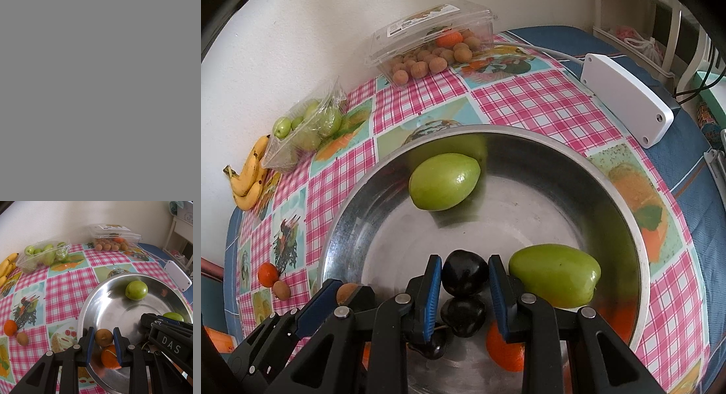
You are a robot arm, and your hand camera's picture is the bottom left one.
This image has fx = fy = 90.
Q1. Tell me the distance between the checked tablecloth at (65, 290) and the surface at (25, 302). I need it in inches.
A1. 4.4 in

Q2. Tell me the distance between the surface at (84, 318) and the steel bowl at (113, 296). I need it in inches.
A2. 3.1 in

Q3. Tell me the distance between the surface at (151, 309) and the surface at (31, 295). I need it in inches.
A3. 11.1 in

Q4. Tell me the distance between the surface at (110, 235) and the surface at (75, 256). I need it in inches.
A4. 5.1 in

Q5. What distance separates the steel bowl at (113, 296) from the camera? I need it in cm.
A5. 17.4 cm

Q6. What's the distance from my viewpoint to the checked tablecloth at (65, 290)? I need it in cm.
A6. 19.0 cm

